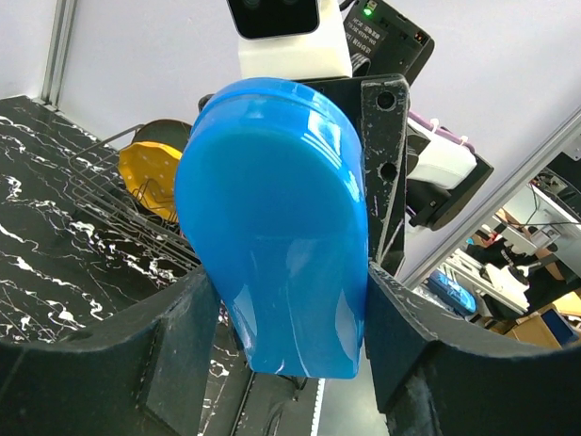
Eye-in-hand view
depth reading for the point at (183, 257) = 72.9 centimetres
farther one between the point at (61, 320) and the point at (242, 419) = The point at (242, 419)
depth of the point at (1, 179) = 65.0 centimetres
